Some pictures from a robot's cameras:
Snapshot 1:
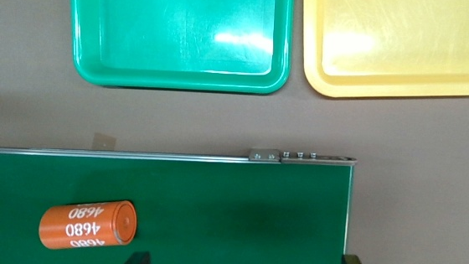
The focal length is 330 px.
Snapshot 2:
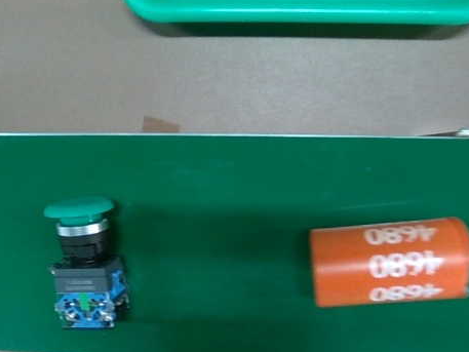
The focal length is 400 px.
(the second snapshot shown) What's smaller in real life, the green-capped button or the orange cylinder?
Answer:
the green-capped button
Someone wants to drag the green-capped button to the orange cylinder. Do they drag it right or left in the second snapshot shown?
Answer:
right
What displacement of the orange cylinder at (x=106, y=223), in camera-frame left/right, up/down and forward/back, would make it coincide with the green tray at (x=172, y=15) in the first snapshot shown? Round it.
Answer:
right 4 centimetres; up 23 centimetres; forward 7 centimetres
